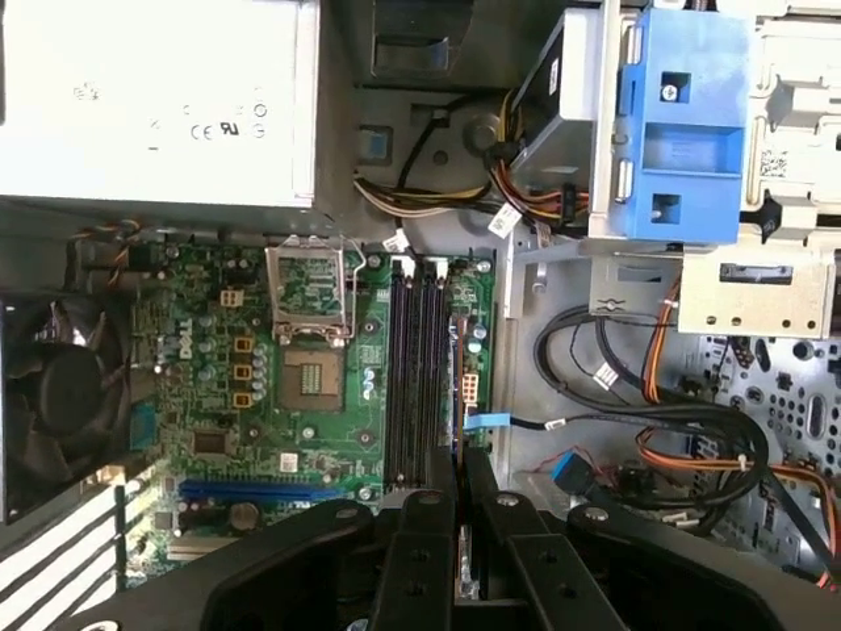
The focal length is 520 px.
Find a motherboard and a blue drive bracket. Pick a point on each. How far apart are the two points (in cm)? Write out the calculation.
Motherboard: pixel (270, 345), depth ~ 34.5 cm
Blue drive bracket: pixel (681, 117), depth ~ 18.6 cm
Gap in the image plane ~ 21.4 cm
Depth gap = 34.5 - 18.6 = 15.9 cm
Total distance = sqrt(gap in the image plane**2 + depth gap**2) = sqrt(21.4**2 + 15.9**2) = 26.7 cm
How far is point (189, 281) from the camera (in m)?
0.341
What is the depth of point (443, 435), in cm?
35.2
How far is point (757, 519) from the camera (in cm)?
29.8
